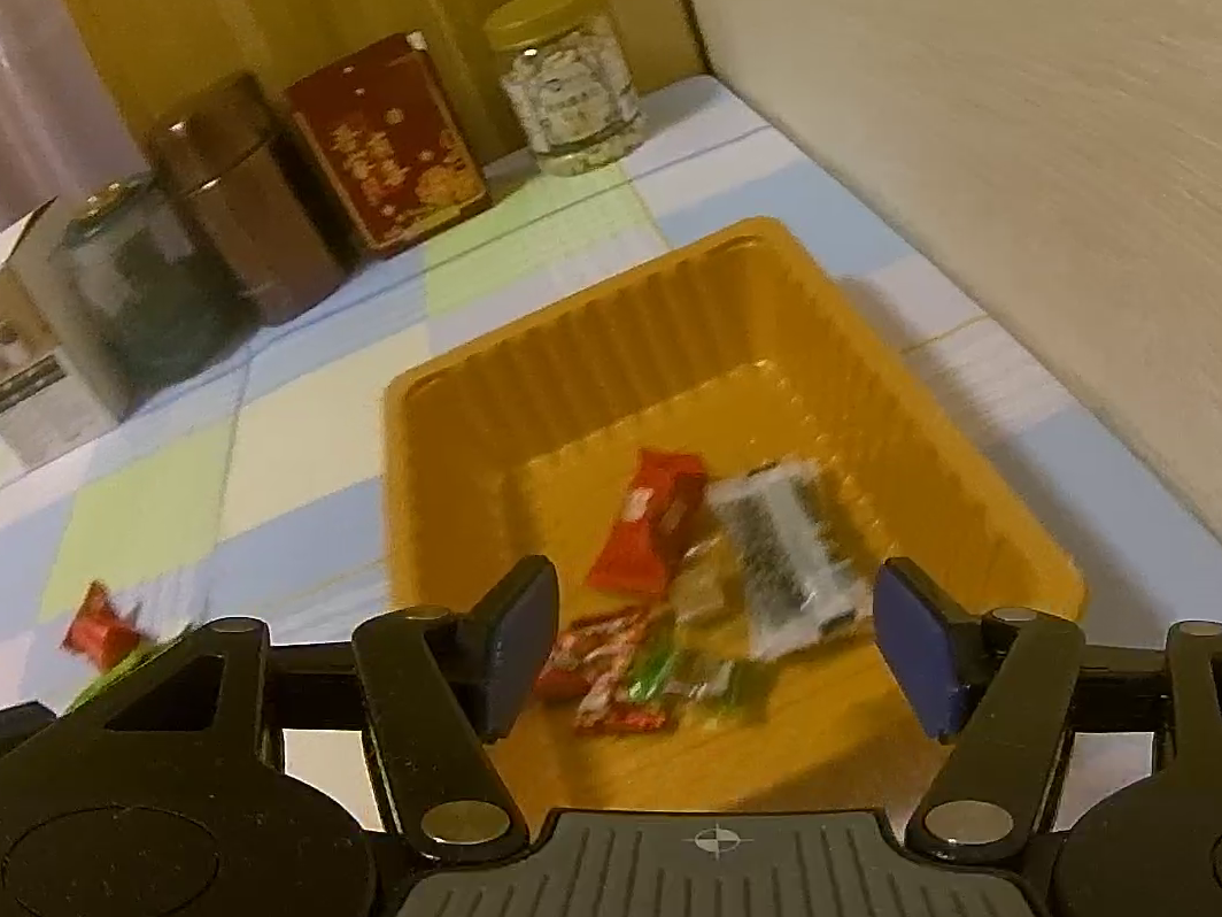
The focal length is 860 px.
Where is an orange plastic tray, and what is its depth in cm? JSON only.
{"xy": [720, 348], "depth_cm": 43.7}
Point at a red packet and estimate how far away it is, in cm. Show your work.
Location: (650, 536)
Edge pixels: (624, 591), (683, 453)
Span in pixels = sqrt((683 - 624)^2 + (591 - 453)^2) = 150 px
Actual span: about 6.3 cm
Distance from the camera = focal length * actual span / span in pixels = 860 * 6.3 / 150 = 36.1 cm
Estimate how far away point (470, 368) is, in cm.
41.0
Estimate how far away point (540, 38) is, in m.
0.611
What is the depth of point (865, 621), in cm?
30.3
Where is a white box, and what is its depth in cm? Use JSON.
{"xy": [6, 323], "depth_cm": 53.0}
